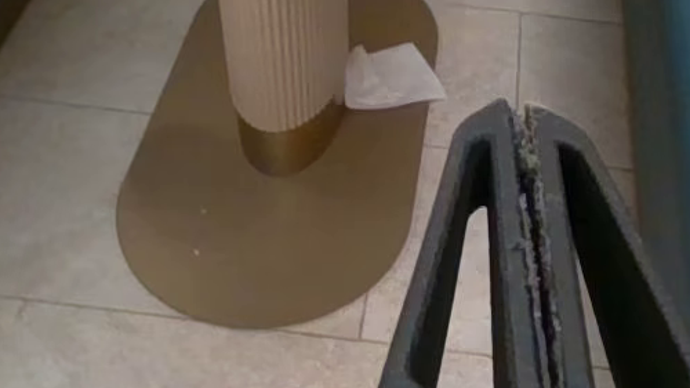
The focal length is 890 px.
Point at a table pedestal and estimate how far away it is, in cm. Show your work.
Location: (275, 176)
Edges: (149, 123), (418, 168)
Size in the image = sqrt((418 - 149)**2 + (168 - 123)**2) = 273 px
Physical size ~ 38.2 cm
Distance from the camera = focal length * physical size / size in the image = 890 * 38.2 / 273 = 124.5 cm
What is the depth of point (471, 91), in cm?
131.7
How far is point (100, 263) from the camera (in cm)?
108.2
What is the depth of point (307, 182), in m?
1.176
